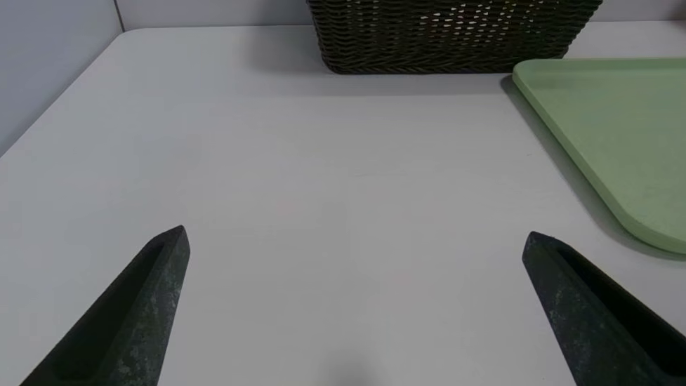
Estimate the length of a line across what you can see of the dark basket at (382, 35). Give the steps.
True span ≈ 24.1 cm
Edges: (317, 36), (575, 36)
Apparent span = 575 - 317 = 258 px
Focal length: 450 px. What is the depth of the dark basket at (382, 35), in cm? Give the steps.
Distance from the camera = focal length * true span / apparent span = 450 * 24.1 / 258 = 42.0 cm
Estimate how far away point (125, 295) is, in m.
0.091
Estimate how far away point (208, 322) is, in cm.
22.4
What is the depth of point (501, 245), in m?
0.260
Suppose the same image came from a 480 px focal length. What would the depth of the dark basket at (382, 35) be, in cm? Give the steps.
Distance from the camera = focal length * true span / apparent span = 480 * 24.1 / 258 = 44.8 cm
